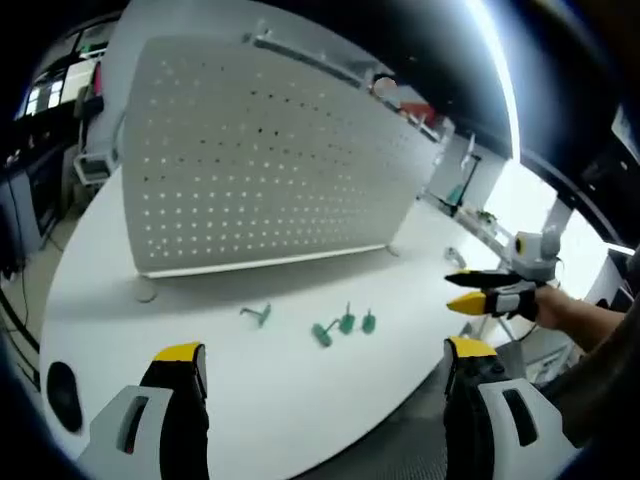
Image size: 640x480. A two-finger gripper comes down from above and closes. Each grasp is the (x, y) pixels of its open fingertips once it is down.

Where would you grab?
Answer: [[255, 309], [273, 318]]

